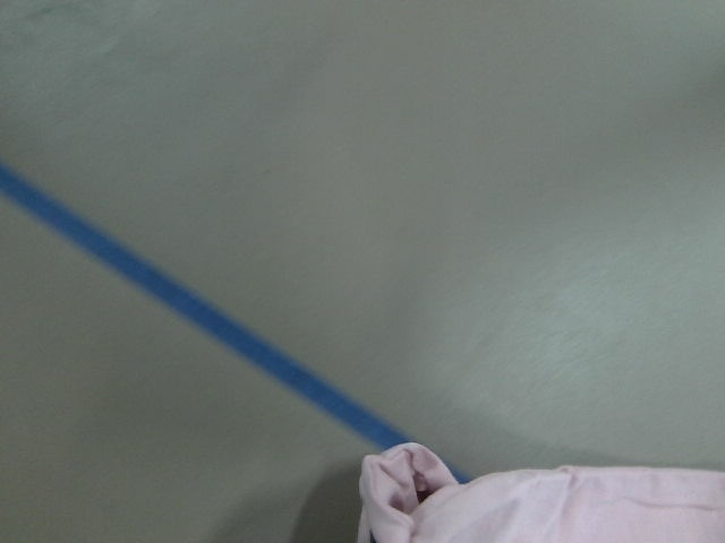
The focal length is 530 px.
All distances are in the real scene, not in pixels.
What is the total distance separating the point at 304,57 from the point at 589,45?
0.16m

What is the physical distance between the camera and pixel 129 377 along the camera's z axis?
0.642ft

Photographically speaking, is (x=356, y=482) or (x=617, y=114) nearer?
(x=356, y=482)

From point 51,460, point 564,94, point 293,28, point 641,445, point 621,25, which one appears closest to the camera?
point 51,460

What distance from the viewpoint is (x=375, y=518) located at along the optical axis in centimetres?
18.2

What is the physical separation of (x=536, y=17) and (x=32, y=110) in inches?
10.22

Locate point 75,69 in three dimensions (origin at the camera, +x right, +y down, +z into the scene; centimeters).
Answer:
(-12.7, -9.0, 23.1)

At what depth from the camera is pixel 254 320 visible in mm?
211

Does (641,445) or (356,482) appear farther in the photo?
(641,445)

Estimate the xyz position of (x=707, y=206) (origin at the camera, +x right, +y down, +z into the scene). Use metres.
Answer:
(0.182, -0.036, 0.277)

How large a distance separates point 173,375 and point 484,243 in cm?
14.4

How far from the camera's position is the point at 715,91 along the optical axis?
12.03 inches

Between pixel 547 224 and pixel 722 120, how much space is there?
0.460 feet

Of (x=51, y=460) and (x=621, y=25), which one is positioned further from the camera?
(x=621, y=25)

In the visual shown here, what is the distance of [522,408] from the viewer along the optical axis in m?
0.22

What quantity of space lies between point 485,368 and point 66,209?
18.3cm

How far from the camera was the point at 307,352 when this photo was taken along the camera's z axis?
0.21m

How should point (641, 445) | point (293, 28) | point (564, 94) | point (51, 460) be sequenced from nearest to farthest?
point (51, 460) → point (641, 445) → point (293, 28) → point (564, 94)

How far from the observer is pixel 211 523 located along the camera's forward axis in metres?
0.19

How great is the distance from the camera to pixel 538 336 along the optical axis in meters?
0.23

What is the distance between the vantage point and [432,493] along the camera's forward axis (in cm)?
20.2

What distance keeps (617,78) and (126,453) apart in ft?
1.00

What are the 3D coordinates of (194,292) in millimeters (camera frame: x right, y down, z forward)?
(-67, 7, 210)
